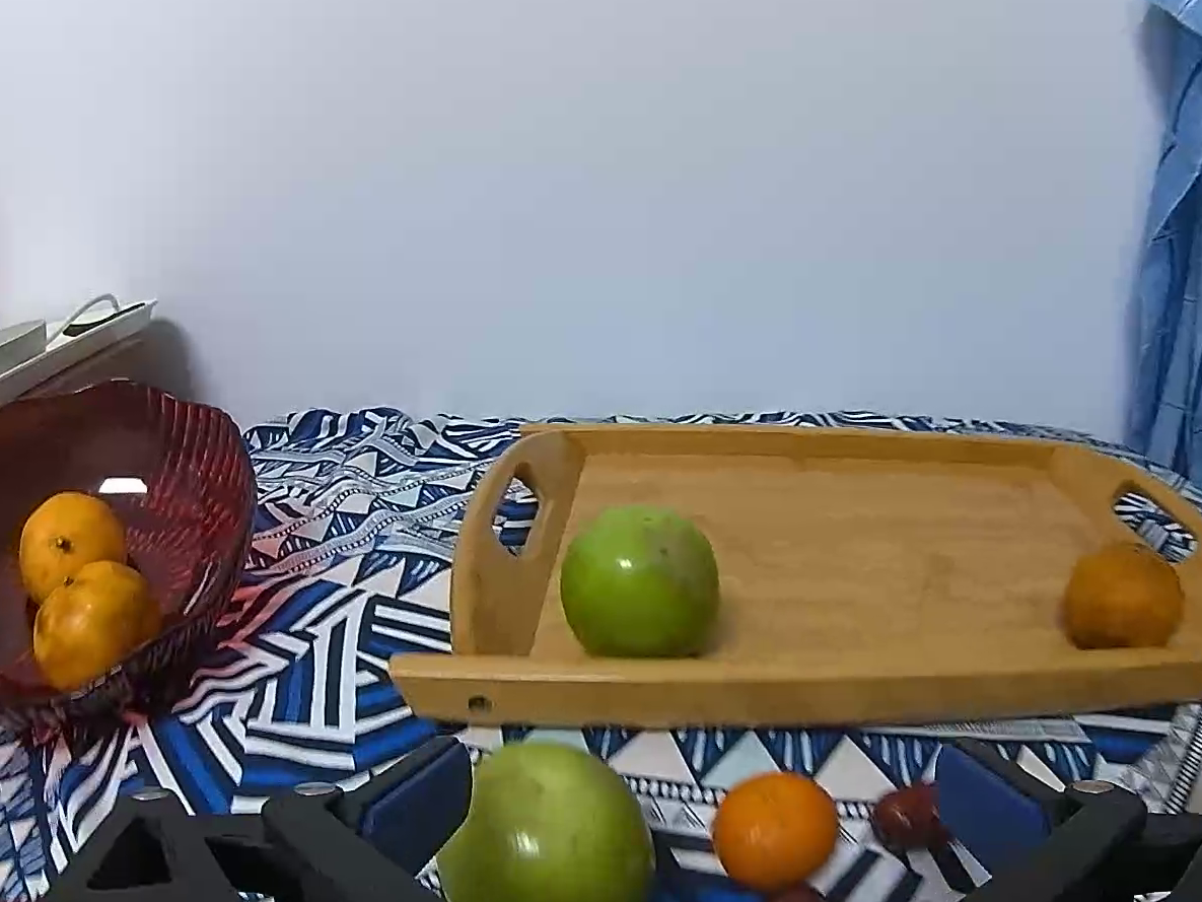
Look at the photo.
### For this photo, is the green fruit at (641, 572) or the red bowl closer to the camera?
The closer one is the green fruit.

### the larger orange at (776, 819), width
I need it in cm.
About 3.4 cm across.

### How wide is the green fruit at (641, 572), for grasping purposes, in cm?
Probably around 5.4 cm.

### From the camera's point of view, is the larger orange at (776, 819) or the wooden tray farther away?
Looks like the wooden tray.

